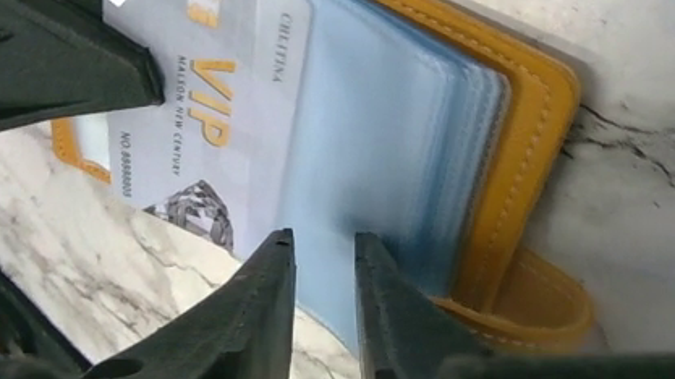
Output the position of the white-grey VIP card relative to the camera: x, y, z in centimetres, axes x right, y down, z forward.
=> -4.1, -0.1, 17.4
